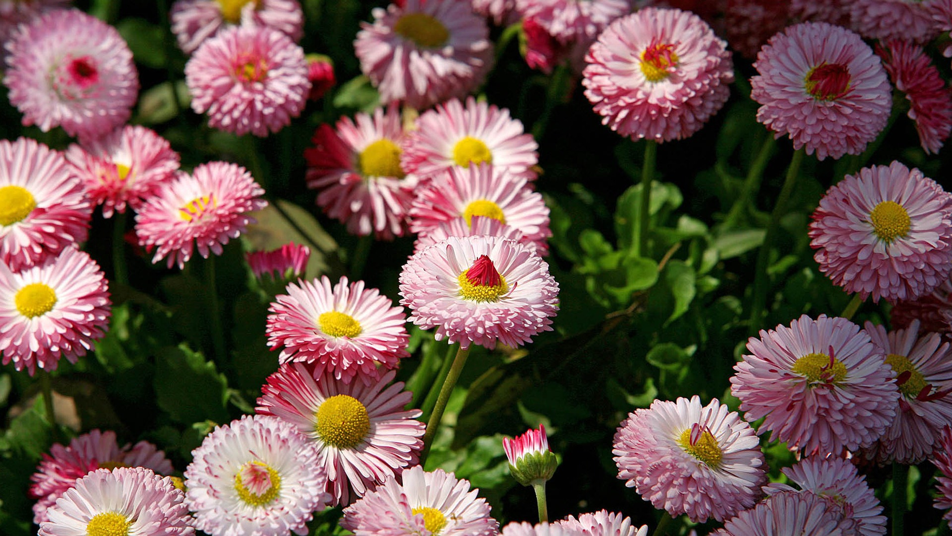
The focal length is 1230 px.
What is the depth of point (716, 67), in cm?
35.8
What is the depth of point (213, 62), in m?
0.39
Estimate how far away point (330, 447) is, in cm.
31.8
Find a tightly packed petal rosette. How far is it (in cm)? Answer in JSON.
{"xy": [818, 385], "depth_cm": 30.1}
